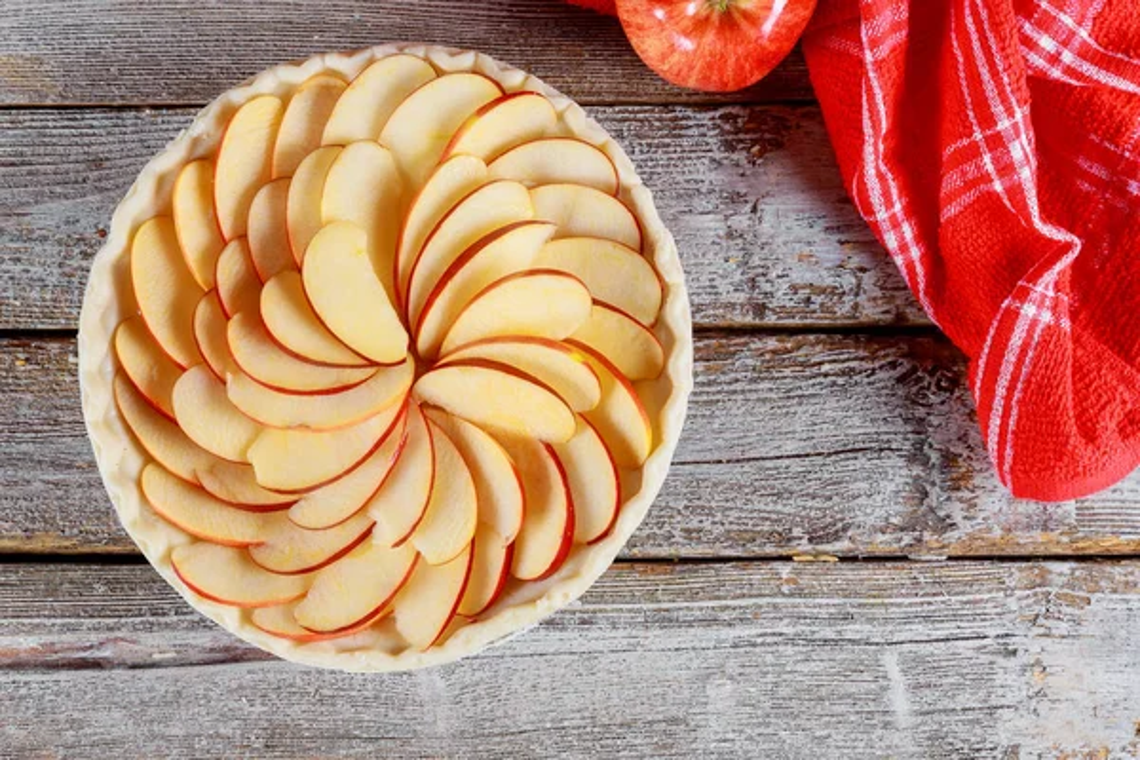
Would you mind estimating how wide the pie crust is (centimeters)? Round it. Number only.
25
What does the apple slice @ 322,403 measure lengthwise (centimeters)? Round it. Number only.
7
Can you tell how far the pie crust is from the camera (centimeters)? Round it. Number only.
67
